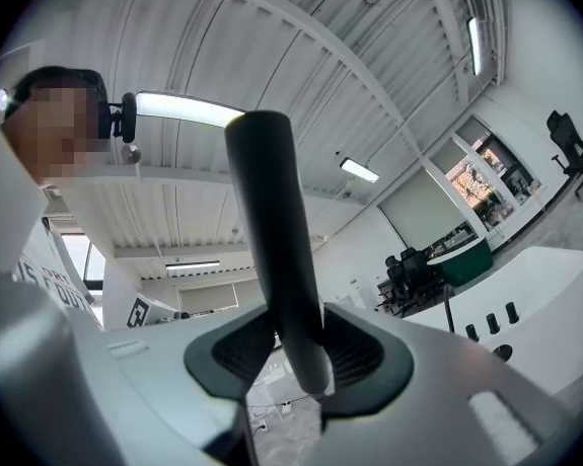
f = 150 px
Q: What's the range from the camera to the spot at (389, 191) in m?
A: 3.38 meters
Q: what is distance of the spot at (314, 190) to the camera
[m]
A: 2.82 meters
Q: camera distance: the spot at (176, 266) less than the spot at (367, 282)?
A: Yes
